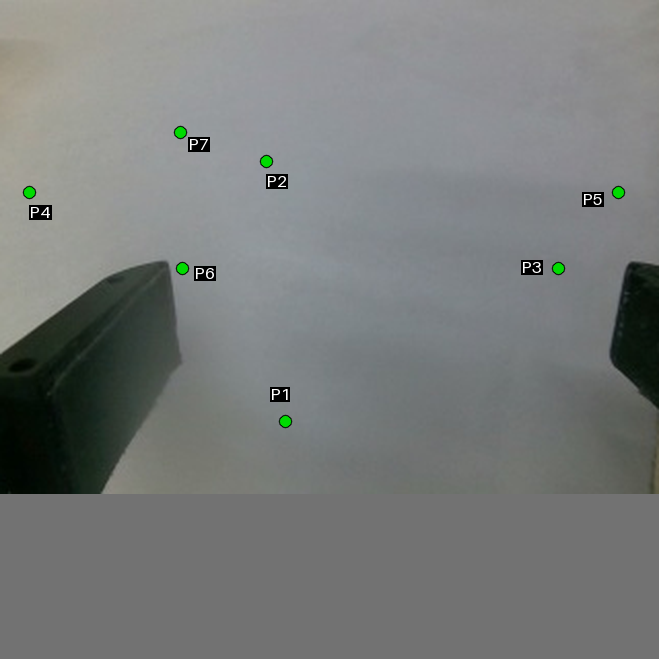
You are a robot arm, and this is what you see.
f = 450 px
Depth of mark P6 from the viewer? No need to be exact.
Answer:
0.16m.
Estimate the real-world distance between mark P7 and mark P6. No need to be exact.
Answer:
0.08m.
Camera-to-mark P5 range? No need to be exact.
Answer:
0.14m.
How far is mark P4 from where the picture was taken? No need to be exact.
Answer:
0.20m.
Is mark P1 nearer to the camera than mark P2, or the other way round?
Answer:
Mark P1.
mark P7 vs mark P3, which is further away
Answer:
Mark P7.
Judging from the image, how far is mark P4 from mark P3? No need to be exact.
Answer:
0.21m.
